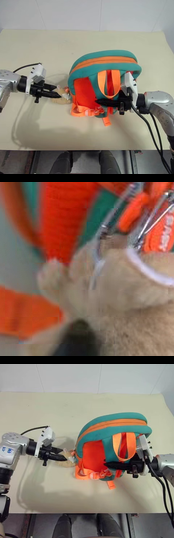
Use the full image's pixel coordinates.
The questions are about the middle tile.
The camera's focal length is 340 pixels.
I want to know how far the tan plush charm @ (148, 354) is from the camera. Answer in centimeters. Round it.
Approximately 7 centimeters.
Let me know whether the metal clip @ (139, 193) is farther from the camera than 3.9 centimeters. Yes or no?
yes
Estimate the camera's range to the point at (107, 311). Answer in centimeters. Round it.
Its depth is about 8 centimeters.
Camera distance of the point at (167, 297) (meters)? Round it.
The depth is 0.07 meters.
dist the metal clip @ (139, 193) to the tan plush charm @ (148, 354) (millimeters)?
Roughly 43 millimeters.
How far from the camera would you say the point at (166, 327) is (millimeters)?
Approximately 72 millimeters.
